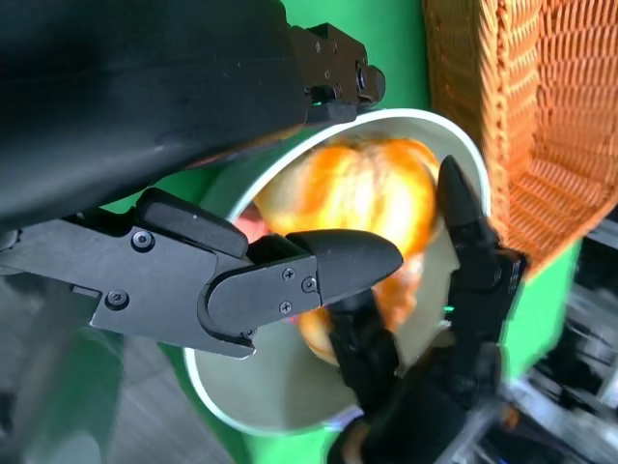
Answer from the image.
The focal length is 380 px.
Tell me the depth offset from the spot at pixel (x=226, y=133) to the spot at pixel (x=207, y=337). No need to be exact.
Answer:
26 mm
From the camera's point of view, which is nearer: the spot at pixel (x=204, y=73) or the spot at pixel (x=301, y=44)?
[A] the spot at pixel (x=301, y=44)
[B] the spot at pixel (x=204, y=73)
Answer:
[B]
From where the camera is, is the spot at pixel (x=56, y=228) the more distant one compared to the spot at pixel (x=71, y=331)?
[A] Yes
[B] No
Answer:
[B]
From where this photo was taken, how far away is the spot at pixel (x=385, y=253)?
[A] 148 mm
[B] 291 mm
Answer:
[A]
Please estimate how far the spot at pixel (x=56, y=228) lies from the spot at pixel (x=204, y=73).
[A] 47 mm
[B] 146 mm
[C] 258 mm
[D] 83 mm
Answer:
[A]
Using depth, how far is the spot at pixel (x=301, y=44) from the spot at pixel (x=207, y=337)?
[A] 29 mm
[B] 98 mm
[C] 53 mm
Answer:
[B]
